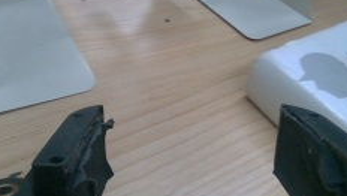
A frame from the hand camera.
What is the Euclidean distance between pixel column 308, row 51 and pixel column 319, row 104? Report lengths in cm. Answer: Estimated: 4.5 cm.
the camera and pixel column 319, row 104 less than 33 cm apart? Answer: yes
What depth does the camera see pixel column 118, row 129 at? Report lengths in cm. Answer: Estimated at 20.0 cm.
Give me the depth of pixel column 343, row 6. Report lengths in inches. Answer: The camera is 15.2 in from pixel column 343, row 6.
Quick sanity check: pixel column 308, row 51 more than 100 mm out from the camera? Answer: yes
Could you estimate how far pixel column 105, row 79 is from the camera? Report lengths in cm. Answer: 22.8 cm, roughly.
